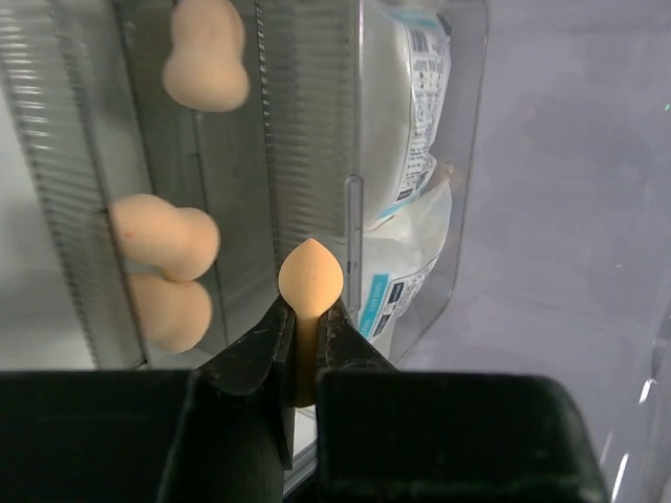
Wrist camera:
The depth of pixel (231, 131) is 230mm.
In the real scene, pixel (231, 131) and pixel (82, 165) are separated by 101mm, point to point.
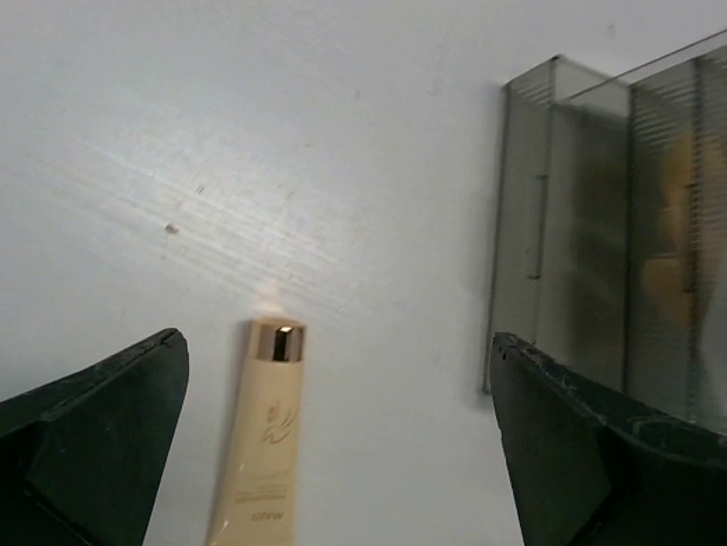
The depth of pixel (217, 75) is 330mm.
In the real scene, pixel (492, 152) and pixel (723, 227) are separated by 161mm, point to point.
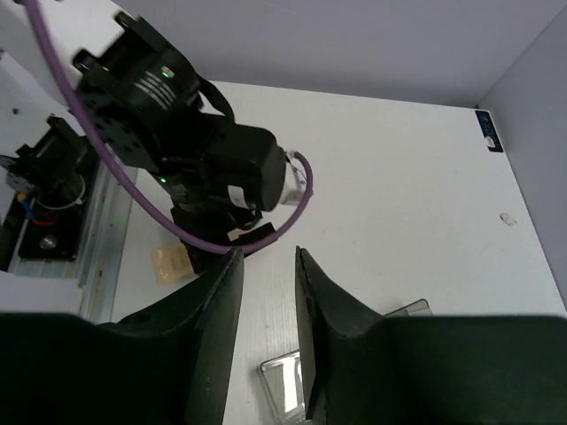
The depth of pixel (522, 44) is 661mm.
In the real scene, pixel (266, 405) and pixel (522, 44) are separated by 780mm, point to point.
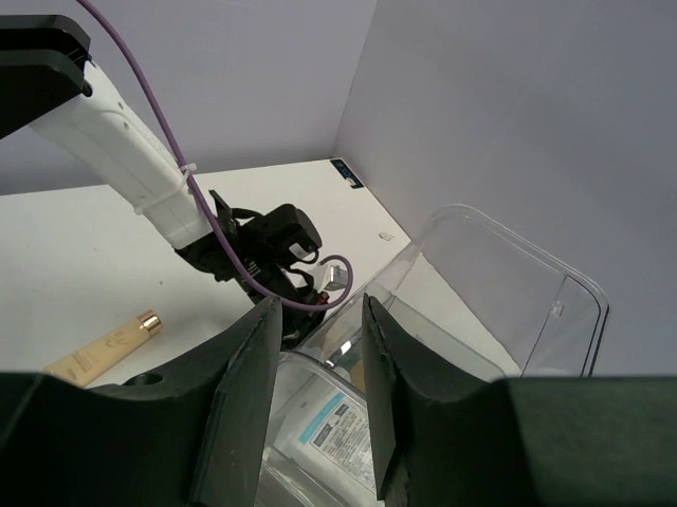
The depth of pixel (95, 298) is 591mm.
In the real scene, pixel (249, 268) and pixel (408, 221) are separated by 468mm, point to point.
